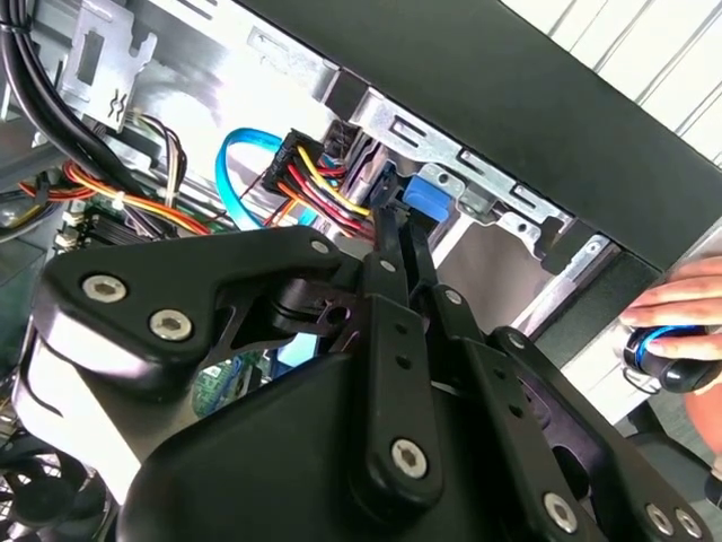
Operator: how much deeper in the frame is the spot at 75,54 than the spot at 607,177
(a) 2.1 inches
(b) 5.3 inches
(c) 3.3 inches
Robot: c
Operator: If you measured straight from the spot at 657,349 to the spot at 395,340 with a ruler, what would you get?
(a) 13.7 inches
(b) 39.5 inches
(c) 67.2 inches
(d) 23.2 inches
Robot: a
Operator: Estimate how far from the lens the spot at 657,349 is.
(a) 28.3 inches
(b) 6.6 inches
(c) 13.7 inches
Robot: c
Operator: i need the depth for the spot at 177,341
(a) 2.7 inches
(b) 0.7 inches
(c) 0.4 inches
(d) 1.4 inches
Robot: a
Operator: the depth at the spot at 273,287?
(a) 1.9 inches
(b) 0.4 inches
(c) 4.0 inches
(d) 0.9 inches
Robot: c
